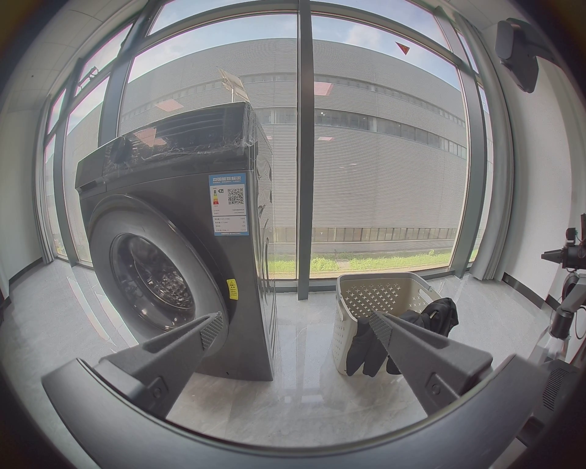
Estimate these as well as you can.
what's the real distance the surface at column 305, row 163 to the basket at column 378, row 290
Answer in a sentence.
The distance from the surface at column 305, row 163 to the basket at column 378, row 290 is 26.3 inches.
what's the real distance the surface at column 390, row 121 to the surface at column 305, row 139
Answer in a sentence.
The distance from the surface at column 390, row 121 to the surface at column 305, row 139 is 24.1 inches.
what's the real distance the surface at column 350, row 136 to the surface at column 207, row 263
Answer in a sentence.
The distance from the surface at column 350, row 136 to the surface at column 207, row 263 is 37.6 inches.
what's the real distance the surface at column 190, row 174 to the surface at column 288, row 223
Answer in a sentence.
The distance from the surface at column 190, row 174 to the surface at column 288, row 223 is 28.1 inches.
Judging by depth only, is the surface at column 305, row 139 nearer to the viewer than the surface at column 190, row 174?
No.
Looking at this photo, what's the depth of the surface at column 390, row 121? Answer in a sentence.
In camera coordinates, the surface at column 390, row 121 has a depth of 29.9 inches.
